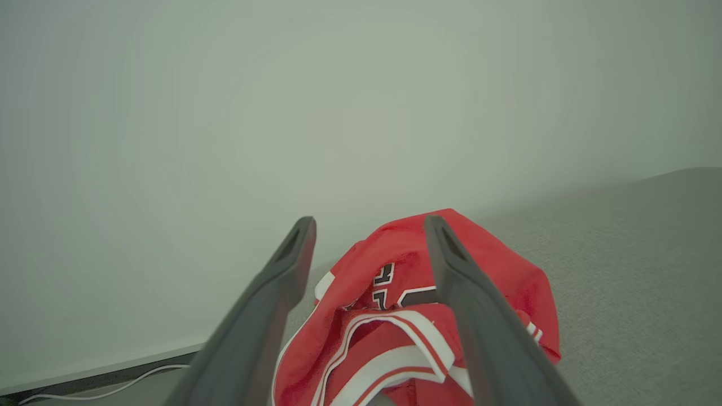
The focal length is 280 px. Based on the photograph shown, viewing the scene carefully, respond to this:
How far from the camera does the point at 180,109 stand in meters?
0.40

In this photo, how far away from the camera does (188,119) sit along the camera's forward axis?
412 millimetres
